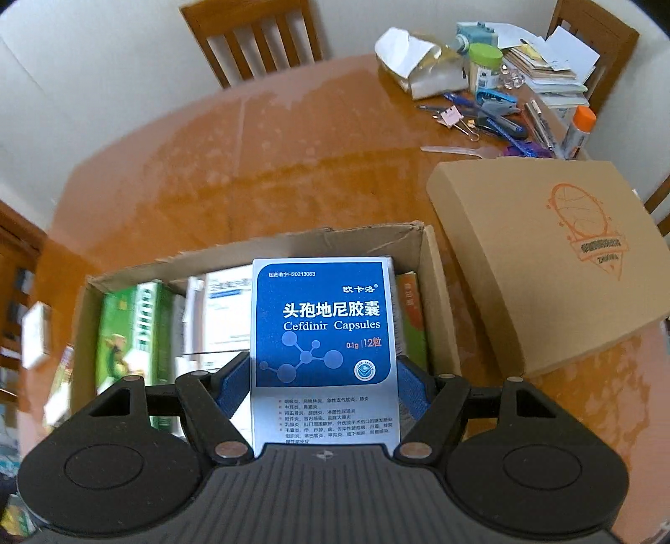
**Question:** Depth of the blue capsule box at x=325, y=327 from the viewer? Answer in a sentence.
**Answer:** From the lens, the blue capsule box at x=325, y=327 is about 13.7 cm away.

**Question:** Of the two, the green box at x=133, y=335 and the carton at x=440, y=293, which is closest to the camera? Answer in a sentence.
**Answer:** Of the green box at x=133, y=335 and the carton at x=440, y=293, the shallower in depth is the carton.

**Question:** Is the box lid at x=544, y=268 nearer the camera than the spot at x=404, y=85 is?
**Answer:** Yes.

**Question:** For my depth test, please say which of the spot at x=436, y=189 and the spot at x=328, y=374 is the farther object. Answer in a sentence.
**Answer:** Between the spot at x=436, y=189 and the spot at x=328, y=374, the one lying at greater depth is the spot at x=436, y=189.

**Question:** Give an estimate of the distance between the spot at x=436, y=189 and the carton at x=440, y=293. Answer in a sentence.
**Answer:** Measured in 3D, the distance from the spot at x=436, y=189 to the carton at x=440, y=293 is 17.8 cm.

